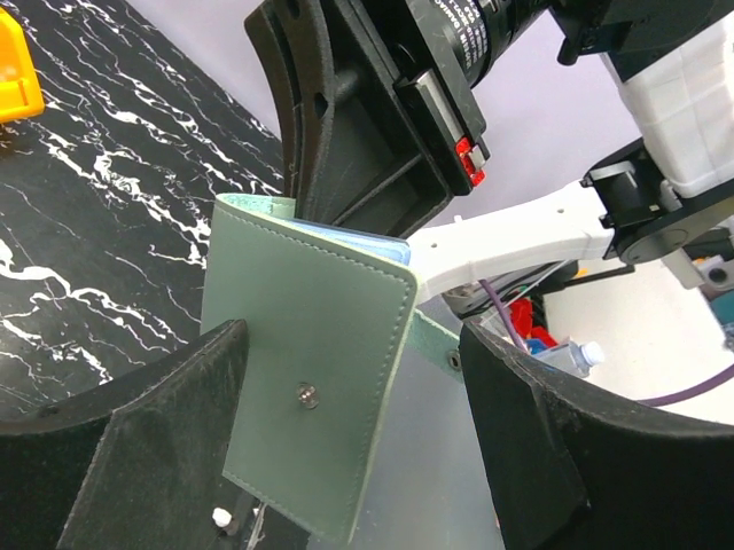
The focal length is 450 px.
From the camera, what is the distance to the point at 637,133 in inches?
23.36

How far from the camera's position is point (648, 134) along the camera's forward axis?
0.316 meters

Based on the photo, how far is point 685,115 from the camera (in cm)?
29.4

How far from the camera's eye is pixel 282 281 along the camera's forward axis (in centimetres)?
13.7

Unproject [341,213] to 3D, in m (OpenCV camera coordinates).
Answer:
(-0.007, -0.025, 0.174)

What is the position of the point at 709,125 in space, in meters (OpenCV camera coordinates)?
(0.242, -0.106, 0.306)

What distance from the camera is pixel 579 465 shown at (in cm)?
7.1

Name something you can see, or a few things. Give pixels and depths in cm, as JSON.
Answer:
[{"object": "card holder", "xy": [304, 367], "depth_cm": 13.8}]

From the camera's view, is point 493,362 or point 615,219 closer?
point 493,362

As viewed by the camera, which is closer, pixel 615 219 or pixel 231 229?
pixel 231 229

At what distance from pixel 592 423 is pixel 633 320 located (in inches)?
114.71

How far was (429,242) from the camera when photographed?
1.417 ft

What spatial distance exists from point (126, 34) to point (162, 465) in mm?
627

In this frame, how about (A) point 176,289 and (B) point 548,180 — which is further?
(B) point 548,180

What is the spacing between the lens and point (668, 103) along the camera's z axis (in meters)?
0.283

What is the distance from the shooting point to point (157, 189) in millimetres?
470

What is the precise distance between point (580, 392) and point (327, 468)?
0.085 meters

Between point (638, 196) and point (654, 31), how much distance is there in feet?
0.730
